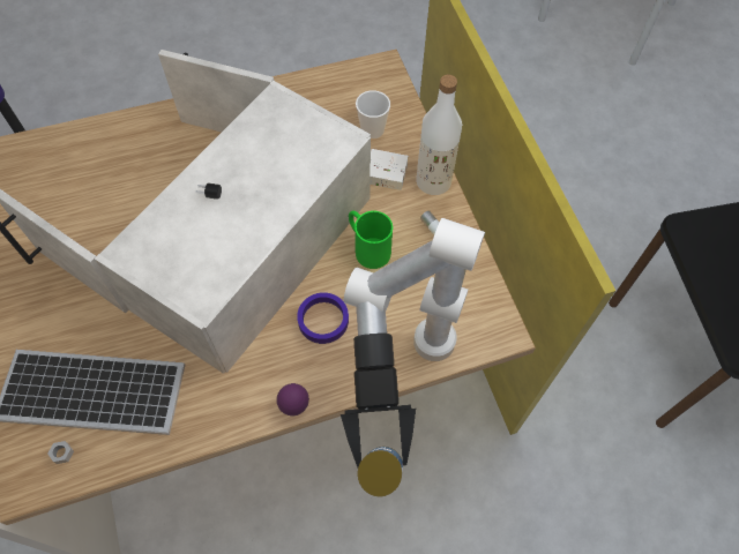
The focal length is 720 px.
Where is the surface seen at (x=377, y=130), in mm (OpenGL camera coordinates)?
(16, 314, -1551)

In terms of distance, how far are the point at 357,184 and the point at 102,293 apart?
1.696 ft

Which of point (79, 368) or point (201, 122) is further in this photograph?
point (201, 122)

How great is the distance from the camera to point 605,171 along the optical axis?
2375 mm

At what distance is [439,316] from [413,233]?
322 millimetres

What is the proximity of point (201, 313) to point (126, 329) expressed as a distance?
0.918ft

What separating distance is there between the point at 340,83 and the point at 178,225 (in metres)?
0.60

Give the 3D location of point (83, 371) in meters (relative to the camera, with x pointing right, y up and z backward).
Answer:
(-0.506, -0.167, -1.309)

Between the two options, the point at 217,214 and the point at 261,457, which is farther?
the point at 261,457

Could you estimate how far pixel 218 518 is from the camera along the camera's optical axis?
185.8cm

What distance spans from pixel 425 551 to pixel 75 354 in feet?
3.28

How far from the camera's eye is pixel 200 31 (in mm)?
2641

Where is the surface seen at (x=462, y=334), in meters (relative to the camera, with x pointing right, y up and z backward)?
(0.177, -0.109, -1.364)

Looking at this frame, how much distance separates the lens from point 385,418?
198.0 cm

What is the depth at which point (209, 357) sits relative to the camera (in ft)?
4.20

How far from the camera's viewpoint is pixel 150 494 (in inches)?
74.25

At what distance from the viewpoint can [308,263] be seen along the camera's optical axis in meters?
1.39

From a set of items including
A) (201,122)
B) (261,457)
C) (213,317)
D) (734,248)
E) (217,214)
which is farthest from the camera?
(261,457)

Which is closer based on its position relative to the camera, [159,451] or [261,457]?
[159,451]

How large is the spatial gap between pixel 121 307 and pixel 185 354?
0.15 metres

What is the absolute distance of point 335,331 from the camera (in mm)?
1339

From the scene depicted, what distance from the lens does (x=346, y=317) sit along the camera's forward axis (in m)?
1.35

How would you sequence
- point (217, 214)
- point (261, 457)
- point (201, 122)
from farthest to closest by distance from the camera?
point (261, 457) → point (201, 122) → point (217, 214)
